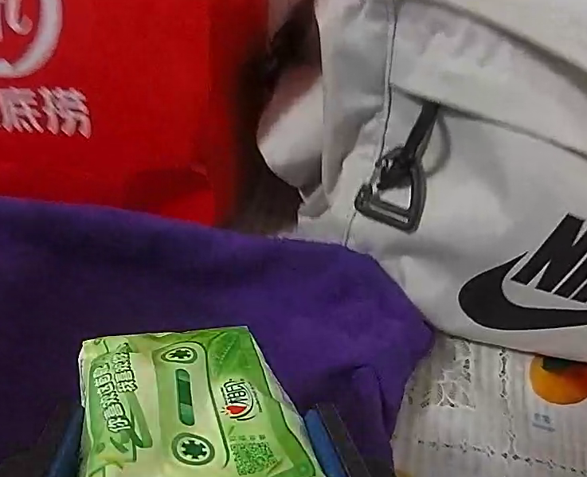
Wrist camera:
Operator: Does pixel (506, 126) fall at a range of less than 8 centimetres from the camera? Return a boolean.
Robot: false
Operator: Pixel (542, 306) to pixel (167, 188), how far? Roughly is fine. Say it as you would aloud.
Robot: twenty-one centimetres
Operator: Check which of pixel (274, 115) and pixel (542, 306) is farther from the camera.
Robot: pixel (274, 115)
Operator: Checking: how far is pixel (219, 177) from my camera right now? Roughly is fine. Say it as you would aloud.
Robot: twenty-six centimetres
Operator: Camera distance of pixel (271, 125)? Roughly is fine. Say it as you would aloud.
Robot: twenty-six centimetres
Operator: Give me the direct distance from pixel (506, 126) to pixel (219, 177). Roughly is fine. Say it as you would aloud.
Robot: fifteen centimetres
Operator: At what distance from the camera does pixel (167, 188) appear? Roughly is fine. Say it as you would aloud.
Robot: twenty-six centimetres
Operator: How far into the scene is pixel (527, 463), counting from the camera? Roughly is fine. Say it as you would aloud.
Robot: twenty-one centimetres
